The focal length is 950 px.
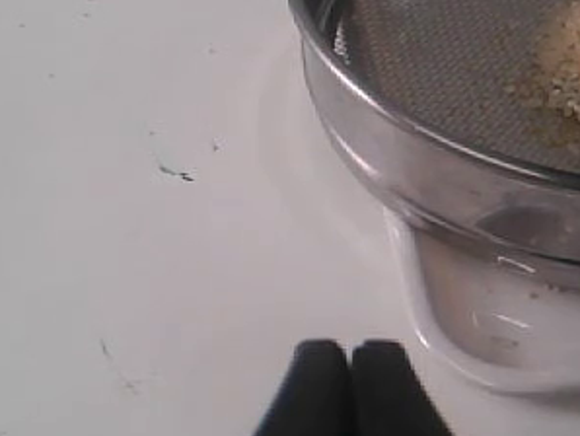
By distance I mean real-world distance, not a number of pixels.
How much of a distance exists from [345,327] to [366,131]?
5.7 cm

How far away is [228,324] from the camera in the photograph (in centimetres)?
28.4

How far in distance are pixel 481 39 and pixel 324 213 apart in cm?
9.6

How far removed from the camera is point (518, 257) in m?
0.270

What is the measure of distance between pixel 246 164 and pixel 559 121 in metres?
0.106

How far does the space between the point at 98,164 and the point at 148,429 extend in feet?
0.349

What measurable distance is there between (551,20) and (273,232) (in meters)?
0.135

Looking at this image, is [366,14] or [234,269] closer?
[234,269]

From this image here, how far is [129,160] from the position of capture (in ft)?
1.095

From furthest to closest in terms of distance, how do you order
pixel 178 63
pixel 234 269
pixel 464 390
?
1. pixel 178 63
2. pixel 234 269
3. pixel 464 390

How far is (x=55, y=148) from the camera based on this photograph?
342mm

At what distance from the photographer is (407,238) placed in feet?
0.940

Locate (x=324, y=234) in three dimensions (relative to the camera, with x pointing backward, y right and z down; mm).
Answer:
(-303, 11, 5)

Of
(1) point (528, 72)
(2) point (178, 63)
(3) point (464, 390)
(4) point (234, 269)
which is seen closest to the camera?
(3) point (464, 390)

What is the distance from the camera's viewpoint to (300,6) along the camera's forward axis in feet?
0.948

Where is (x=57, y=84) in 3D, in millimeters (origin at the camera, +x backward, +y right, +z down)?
(-365, -88, -51)

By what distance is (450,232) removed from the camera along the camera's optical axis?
27.8cm

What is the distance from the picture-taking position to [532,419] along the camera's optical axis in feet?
0.831

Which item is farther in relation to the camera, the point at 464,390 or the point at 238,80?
the point at 238,80

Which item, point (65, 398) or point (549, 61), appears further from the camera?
point (549, 61)

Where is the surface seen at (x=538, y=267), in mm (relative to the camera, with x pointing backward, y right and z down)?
(-269, 70, 14)

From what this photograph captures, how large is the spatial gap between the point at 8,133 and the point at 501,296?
185mm

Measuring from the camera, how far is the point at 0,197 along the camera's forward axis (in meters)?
0.329
